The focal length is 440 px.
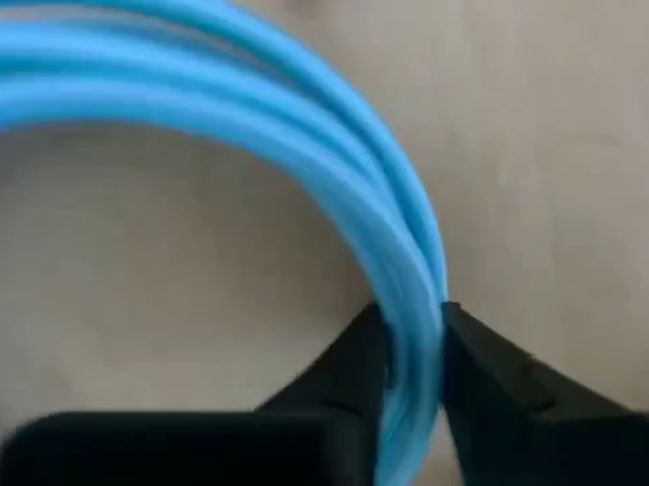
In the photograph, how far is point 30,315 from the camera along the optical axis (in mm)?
98

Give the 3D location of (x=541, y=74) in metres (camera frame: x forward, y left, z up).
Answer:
(0.093, -0.048, 0.038)

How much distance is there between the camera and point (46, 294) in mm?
97

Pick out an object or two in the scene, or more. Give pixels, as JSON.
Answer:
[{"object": "light-blue coiled cable", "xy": [202, 81]}]

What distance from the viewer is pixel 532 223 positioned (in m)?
0.10

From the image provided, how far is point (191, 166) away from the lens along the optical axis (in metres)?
0.09

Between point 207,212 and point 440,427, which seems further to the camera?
point 440,427

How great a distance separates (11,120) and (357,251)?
0.06 m

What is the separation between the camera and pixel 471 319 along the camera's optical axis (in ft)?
0.30

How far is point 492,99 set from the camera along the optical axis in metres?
0.09

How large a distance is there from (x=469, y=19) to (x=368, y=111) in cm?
3.2

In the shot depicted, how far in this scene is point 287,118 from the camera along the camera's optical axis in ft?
0.24

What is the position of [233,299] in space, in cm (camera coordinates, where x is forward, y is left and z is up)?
(10.2, 2.1, -1.3)

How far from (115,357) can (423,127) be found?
0.09 metres

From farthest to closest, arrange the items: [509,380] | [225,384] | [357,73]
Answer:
[225,384] > [357,73] > [509,380]

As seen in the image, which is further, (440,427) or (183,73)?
(440,427)

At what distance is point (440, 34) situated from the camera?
8.8cm

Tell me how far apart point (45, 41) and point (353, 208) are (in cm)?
5.3
